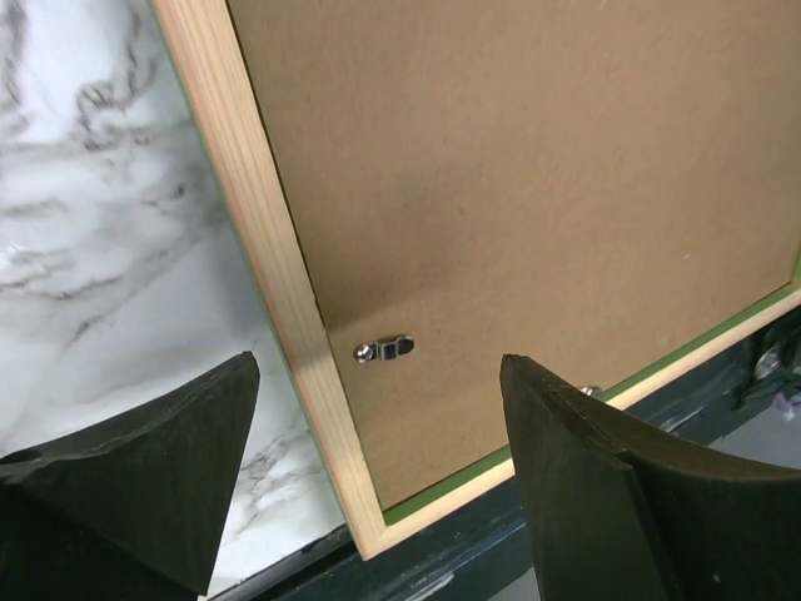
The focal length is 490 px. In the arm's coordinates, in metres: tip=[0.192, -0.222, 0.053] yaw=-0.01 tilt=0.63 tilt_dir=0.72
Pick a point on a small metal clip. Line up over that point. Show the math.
Small metal clip: at (384, 349)
Going straight down, the gripper lands at: (342, 322)
Gap right in the picture ≈ 0.015 m
Gap up in the picture ≈ -0.015 m
Picture right, in the arm's axes = (cos(yaw), sin(yaw)) = (cos(-0.01), sin(-0.01)) = (1.000, -0.010)
Picture up, in the arm's axes = (-sin(yaw), cos(yaw)) = (0.010, 1.000)
Move = gap right × picture right + gap up × picture up = 0.015 × (1.000, -0.010) + (-0.015) × (0.010, 1.000) = (0.015, -0.015) m
New position = tip + move = (0.192, -0.222) + (0.015, -0.015) = (0.207, -0.237) m
Length of the move = √(0.015² + (-0.015)²) = 0.021 m
Lined up already (within 0.02 m)? 0.021 ≥ 0.02, so no
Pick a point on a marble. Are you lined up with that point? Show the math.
Marble: at (129, 294)
Going straight down, the gripper lands at: (342, 322)
Gap right in the picture ≈ -0.063 m
Gap up in the picture ≈ 0.021 m
Picture right, in the arm's axes = (cos(yaw), sin(yaw)) = (cos(-0.01), sin(-0.01)) = (1.000, -0.010)
Picture up, in the arm's axes = (-sin(yaw), cos(yaw)) = (0.010, 1.000)
Move = gap right × picture right + gap up × picture up = -0.063 × (1.000, -0.010) + 0.021 × (0.010, 1.000) = (-0.063, 0.022) m
New position = tip + move = (0.192, -0.222) + (-0.063, 0.022) = (0.129, -0.200) m
Length of the move = √((-0.063)² + 0.022²) = 0.067 m
Lined up (within 0.02 m)? 0.067 ≥ 0.02, so no
